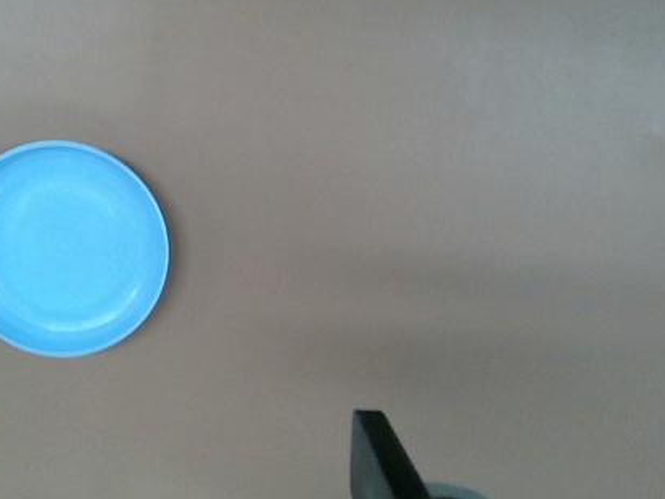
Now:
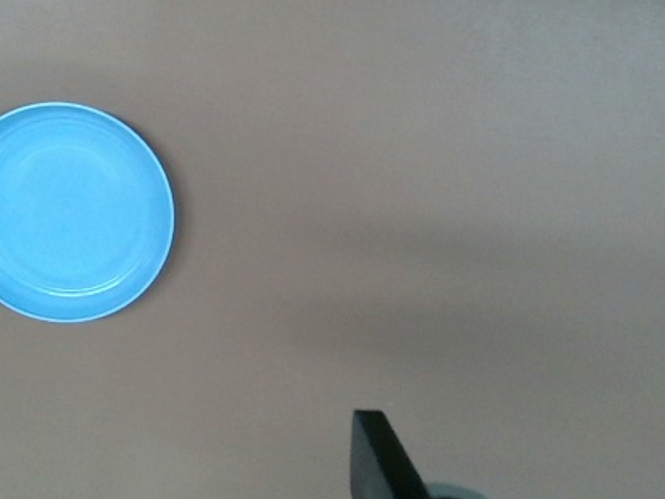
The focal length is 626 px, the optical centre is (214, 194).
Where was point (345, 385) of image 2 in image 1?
[339, 415]
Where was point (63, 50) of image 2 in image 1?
[61, 92]
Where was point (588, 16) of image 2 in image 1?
[561, 53]
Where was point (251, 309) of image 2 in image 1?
[245, 341]
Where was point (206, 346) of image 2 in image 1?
[202, 378]
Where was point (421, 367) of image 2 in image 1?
[413, 396]
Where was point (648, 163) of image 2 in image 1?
[625, 192]
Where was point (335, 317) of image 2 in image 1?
[328, 347]
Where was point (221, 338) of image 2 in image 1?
[216, 370]
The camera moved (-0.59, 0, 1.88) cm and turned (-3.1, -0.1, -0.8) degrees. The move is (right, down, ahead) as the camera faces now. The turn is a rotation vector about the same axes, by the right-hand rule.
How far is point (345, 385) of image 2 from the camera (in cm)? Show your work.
Match in image 1: (339, 415)
Lens distortion: small
With the camera's turn undone = (339, 415) rotated by (3.1, 0.1, 0.8) degrees = (335, 379)
Parallax in x = 335 - 345 = -10 px
Pixels from centre = 335 - 214 = 121 px
Depth = (focal length · move right - pixels from centre · move ahead) / parallax = (626 · (-0.59) - 121 · 1.88) / (-10) = (-369.34 - 227.48) / (-10) = -596.82 / (-10) = 59.7 cm
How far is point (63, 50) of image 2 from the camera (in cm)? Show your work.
Match in image 1: (61, 92)
Lens distortion: small
With the camera's turn undone = (61, 92) rotated by (3.1, 0.1, 0.8) degrees = (62, 55)
Parallax in y = 55 - 50 = 5 px, too small to triangulate
Depth by eye ≈ 53.8 cm
